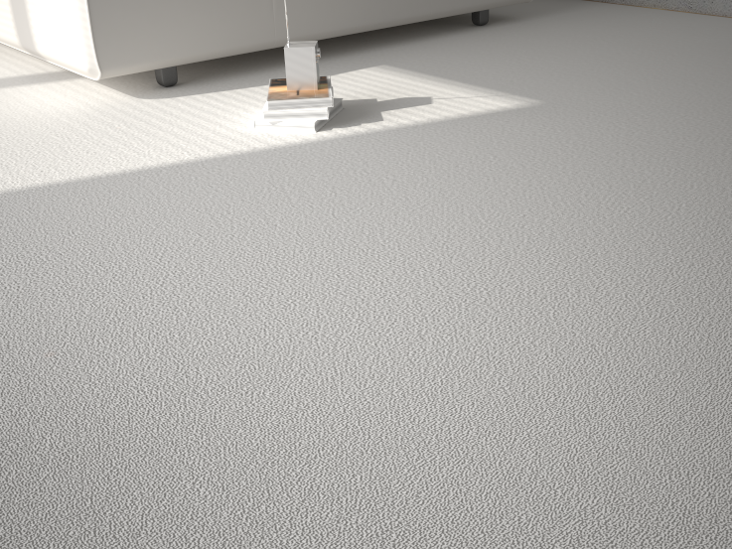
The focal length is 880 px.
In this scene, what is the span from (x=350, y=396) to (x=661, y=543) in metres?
0.48

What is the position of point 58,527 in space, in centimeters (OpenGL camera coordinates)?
(-36, -29, -109)

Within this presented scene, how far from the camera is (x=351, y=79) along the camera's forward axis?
306 cm

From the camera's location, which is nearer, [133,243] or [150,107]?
[133,243]

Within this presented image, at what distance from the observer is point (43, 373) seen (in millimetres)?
1402

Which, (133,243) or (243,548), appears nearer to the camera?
(243,548)

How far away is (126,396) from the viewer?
1333 mm

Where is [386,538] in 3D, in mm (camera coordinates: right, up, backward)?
(25, -299, -1041)

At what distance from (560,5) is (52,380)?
365cm

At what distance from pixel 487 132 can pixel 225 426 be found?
1.42 m

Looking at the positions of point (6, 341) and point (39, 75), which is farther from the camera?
point (39, 75)

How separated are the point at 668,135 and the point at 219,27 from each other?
1.57 meters

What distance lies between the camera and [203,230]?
1.88 m

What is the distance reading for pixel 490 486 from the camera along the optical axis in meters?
1.11

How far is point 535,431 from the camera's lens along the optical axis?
3.94ft

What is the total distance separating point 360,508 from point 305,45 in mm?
1727

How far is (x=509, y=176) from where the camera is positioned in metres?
2.10

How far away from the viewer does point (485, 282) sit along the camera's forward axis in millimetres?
1599

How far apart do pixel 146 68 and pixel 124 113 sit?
0.23m

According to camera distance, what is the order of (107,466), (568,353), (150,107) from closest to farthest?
(107,466) → (568,353) → (150,107)

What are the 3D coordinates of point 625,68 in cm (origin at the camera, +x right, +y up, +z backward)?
(93, 73, -304)

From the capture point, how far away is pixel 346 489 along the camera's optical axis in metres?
1.12

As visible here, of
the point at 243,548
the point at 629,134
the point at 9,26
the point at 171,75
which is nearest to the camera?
the point at 243,548
